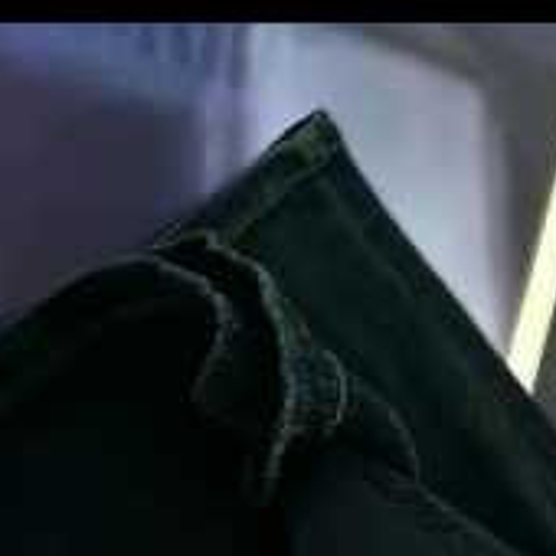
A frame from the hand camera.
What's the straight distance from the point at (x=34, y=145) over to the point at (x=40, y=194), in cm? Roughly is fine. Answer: about 2 cm
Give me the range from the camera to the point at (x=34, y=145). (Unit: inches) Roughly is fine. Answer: about 11 in
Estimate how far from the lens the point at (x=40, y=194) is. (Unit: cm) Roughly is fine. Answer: about 28 cm
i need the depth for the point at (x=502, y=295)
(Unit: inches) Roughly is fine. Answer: about 15 in
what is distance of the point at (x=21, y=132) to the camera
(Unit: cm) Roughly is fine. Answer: about 28 cm
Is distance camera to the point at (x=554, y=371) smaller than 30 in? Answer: yep
